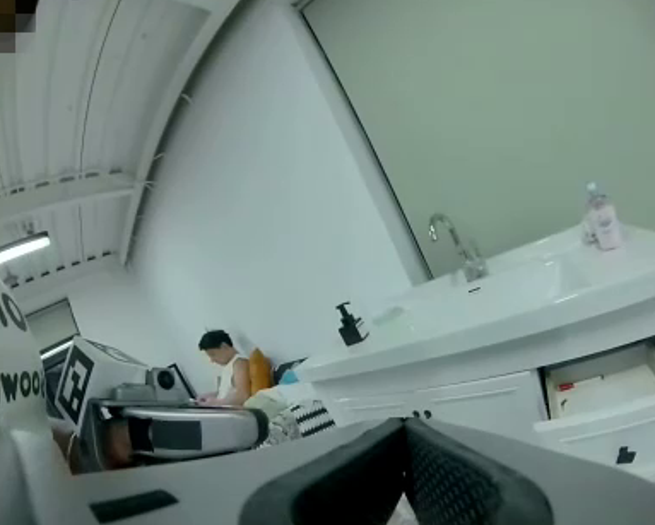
**Question:** Determine whether the spot at pixel (276, 243) is located at a distance greater than 0.9 m from the camera.
**Answer:** Yes.

**Question:** How far is the spot at pixel (272, 214) from where the picture was taken? Round it. Tell me briefly.
**Answer:** Close to 1.4 m.

**Question:** How much farther off is the spot at pixel (199, 356) than the spot at pixel (259, 361)? Round it. Tell me briefly.
**Answer:** By about 1.0 m.

**Question:** From the viewpoint of this shot, is the spot at pixel (197, 390) under 6 m away?
**Answer:** Yes.

**Question:** Tell me how far into the scene the spot at pixel (230, 318) sits, measured from the camera. Round it. Tell me briefly.
**Answer:** Estimated at 2.0 m.

